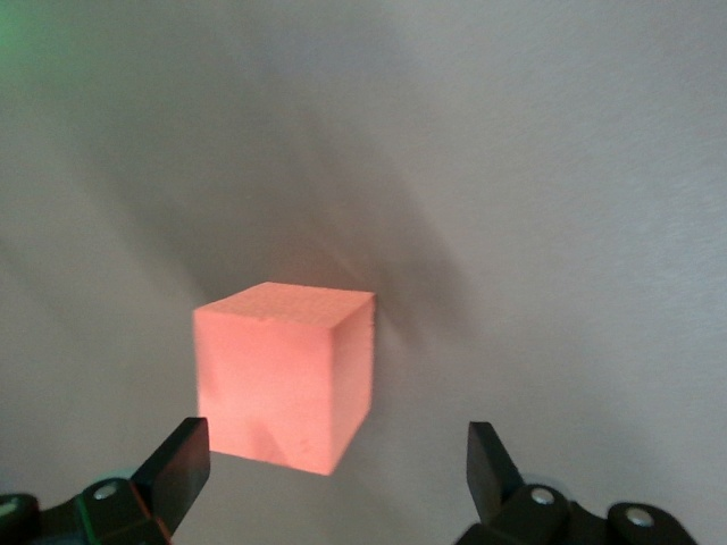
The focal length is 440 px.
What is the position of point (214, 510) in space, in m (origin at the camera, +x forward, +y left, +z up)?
(0.285, 0.100, -0.152)

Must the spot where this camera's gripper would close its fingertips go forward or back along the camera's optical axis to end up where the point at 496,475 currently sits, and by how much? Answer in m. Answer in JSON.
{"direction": "back", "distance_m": 0.048}

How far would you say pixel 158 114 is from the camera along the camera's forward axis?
0.214m

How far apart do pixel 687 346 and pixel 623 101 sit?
0.336 ft

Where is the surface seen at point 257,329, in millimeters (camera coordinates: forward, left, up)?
(160, 40, -19)

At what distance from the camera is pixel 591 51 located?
0.525 feet

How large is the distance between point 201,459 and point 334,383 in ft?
0.166

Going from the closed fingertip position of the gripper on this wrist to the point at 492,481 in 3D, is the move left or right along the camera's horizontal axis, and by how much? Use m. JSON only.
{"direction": "right", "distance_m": 0.045}

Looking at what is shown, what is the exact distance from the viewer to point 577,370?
19.5 centimetres

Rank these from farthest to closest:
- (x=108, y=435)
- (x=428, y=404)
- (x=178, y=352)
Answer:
(x=108, y=435), (x=178, y=352), (x=428, y=404)

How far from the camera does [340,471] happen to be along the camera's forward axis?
247 millimetres

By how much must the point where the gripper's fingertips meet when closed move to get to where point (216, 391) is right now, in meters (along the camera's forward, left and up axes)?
(0.007, 0.049, 0.018)

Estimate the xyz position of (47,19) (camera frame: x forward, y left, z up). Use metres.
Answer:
(0.216, 0.157, 0.127)

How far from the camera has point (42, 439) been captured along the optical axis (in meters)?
0.305

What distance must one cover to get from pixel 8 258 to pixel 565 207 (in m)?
0.314

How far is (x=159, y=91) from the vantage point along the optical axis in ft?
0.690

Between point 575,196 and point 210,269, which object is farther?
point 210,269

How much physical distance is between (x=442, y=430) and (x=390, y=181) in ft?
0.413

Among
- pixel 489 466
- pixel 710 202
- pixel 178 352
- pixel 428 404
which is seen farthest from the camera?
pixel 178 352

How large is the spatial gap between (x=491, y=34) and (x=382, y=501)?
0.768 feet

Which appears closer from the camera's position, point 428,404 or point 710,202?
point 710,202

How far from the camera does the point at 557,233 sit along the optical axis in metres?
0.181

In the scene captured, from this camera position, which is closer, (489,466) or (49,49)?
(489,466)

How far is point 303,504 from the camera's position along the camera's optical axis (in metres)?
0.262

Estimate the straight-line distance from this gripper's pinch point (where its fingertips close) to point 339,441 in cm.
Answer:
1.0

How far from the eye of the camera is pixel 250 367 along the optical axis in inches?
6.47

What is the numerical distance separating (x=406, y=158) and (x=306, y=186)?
0.049 meters
